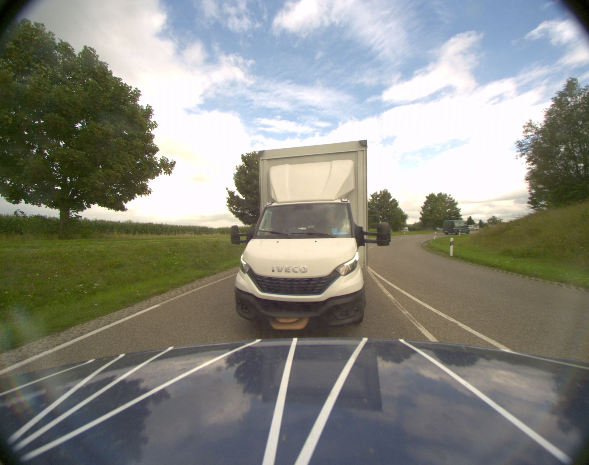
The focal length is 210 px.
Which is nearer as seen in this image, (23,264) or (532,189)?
(23,264)

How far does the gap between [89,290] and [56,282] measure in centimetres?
76

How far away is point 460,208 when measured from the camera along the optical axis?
57.3 m

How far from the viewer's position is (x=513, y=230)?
15.4m

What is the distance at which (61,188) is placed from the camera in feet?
34.8

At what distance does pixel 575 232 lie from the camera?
1067 cm

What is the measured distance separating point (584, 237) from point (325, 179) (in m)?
14.3

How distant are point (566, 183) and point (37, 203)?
34.4 metres

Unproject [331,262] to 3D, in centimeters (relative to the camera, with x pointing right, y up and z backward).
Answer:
(50, -37, -284)

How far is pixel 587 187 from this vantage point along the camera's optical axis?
15.9 m

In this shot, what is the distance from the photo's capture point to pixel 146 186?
12621mm

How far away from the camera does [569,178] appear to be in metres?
16.3

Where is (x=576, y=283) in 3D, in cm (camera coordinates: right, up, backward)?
(882, -153, -650)

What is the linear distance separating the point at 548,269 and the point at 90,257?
17.7 m

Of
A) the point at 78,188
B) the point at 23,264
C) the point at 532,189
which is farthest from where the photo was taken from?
the point at 532,189

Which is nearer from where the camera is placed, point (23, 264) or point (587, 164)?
point (23, 264)

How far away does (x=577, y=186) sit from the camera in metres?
15.5

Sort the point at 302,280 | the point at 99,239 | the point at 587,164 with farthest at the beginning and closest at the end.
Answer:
1. the point at 587,164
2. the point at 99,239
3. the point at 302,280

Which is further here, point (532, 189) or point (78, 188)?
point (532, 189)

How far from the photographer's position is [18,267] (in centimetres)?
526

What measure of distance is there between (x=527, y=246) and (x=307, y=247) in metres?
15.6

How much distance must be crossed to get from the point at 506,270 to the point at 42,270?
15663 millimetres

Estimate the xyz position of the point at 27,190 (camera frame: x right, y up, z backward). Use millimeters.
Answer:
(-11940, 1982, -9207)
